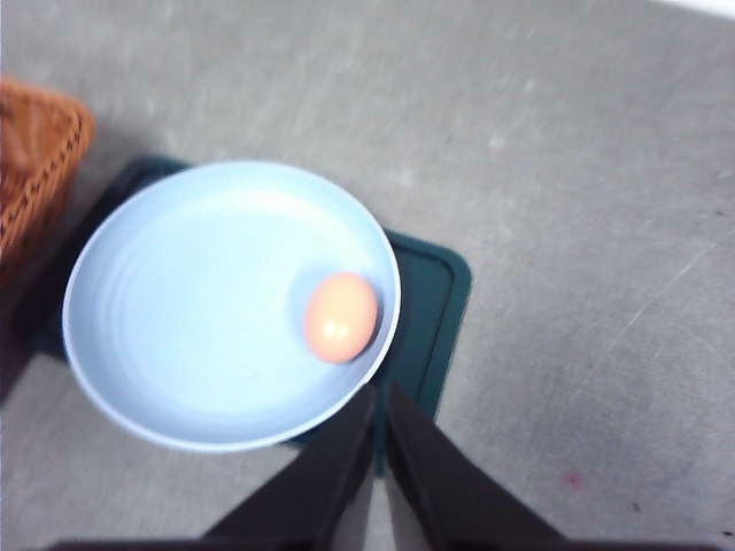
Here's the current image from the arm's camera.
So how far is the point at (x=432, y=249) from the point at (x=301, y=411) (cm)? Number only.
14.9
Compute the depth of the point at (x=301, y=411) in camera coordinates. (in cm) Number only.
29.9
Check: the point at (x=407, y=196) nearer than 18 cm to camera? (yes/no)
no
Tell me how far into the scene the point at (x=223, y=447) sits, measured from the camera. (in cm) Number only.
27.2
